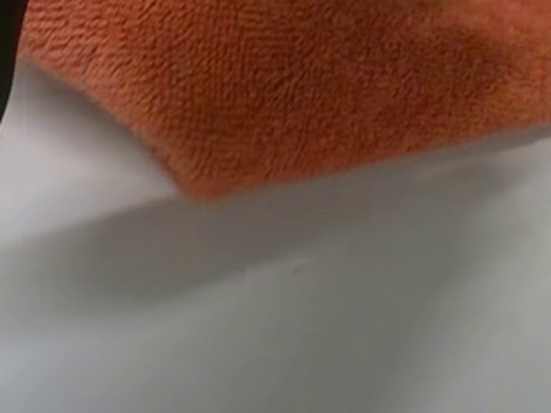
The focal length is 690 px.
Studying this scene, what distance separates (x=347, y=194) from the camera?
0.195 m

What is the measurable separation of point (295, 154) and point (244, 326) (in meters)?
0.050

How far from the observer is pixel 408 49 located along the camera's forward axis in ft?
0.690

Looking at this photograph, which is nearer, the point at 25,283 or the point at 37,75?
the point at 25,283

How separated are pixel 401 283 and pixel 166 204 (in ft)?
0.211

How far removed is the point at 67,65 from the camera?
0.573ft

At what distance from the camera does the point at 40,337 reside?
0.504 ft

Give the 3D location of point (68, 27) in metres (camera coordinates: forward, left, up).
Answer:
(0.175, 0.052, 0.045)

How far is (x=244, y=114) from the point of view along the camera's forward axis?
0.607ft

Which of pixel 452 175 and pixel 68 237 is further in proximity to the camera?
pixel 452 175

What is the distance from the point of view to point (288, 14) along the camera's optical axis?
194 mm

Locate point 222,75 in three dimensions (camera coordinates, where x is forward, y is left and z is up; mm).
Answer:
(183, 14, 35)

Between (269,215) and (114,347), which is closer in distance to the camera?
(114,347)

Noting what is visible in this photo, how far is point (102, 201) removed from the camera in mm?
175

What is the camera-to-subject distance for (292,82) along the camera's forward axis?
7.51 inches

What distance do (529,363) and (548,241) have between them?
0.144 ft

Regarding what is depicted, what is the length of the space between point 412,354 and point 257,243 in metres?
0.047

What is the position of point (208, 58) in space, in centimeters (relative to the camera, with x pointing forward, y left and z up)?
(18.2, 1.8, 3.9)

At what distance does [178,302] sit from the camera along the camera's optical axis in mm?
165

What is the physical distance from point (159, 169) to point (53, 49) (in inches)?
1.58
